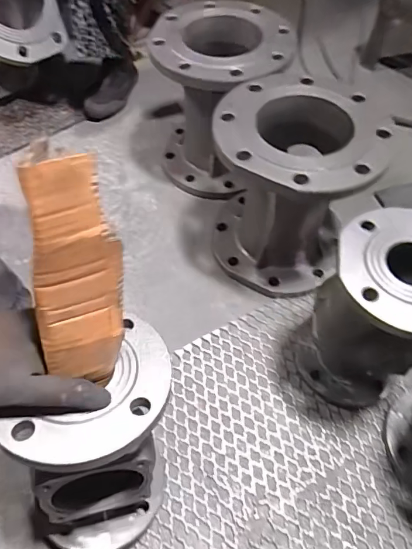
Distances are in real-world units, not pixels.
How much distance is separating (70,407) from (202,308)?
444 mm

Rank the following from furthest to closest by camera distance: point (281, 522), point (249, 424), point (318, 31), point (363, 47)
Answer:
point (318, 31) > point (363, 47) > point (249, 424) > point (281, 522)

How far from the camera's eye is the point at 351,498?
2.023 ft

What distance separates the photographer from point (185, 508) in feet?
2.005

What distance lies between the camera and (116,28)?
1.022 meters

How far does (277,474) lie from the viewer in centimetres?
63.6

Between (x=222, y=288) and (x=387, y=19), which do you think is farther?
(x=387, y=19)

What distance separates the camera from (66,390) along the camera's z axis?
356 millimetres

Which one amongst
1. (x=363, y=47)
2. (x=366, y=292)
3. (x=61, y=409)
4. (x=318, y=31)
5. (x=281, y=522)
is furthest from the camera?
(x=318, y=31)

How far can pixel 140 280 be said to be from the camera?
829 mm

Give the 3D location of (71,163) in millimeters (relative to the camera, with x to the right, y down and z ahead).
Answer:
(-99, -82, 303)

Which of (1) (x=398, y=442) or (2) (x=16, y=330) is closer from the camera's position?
(2) (x=16, y=330)

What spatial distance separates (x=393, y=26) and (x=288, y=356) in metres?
0.914

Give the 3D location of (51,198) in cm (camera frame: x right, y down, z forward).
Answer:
(-11.0, -5.4, 29.2)

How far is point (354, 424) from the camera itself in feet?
2.202

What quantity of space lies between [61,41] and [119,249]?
33.86 inches

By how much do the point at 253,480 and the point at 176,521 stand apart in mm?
130

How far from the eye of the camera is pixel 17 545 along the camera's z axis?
1.960ft

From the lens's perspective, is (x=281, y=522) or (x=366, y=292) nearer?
(x=366, y=292)

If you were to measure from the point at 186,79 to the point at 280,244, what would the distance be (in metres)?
0.345

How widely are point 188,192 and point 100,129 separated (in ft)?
1.115

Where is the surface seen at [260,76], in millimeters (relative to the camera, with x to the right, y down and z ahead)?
(94, -339, 708)

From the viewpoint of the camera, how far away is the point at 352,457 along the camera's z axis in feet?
2.121
